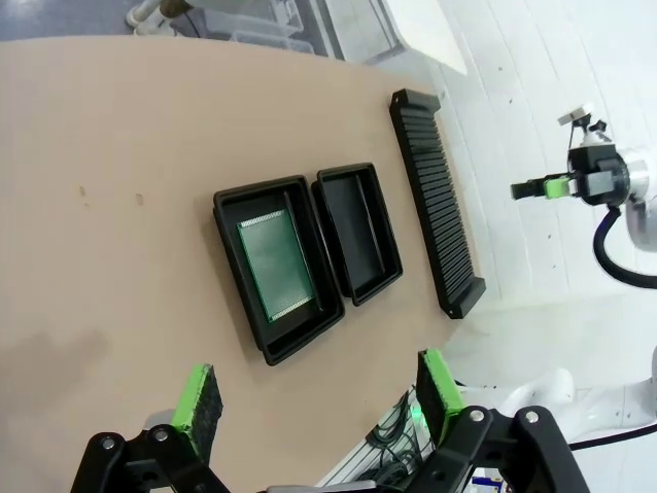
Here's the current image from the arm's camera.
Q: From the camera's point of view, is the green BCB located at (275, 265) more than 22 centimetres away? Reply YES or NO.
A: YES
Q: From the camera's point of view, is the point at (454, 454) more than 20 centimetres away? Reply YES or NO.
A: NO
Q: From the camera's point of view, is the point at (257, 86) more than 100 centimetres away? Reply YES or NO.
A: NO
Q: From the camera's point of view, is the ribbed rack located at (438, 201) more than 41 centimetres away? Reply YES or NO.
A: YES
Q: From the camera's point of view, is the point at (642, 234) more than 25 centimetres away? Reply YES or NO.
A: YES
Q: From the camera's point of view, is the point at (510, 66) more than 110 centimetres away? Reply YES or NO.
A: YES
